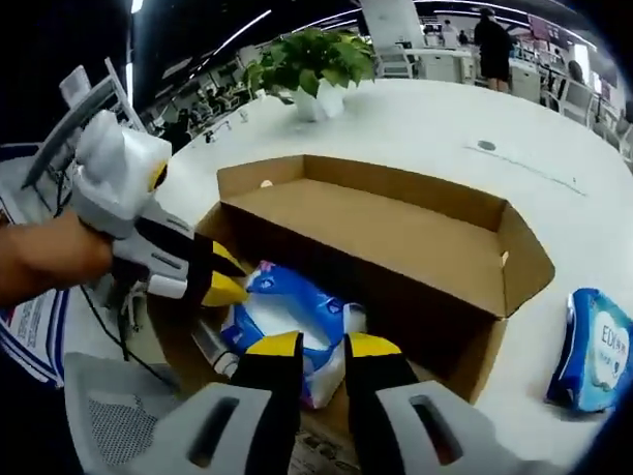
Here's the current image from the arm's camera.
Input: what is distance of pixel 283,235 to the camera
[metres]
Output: It's about 0.185 m away.
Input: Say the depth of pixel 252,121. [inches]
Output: 34.7 in, roughly.
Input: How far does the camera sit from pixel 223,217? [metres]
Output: 0.254 m from the camera.
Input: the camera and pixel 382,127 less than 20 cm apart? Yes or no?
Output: no
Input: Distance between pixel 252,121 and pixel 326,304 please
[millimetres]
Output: ~976 mm
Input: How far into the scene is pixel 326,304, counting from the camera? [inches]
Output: I'd estimate 6.5 in.
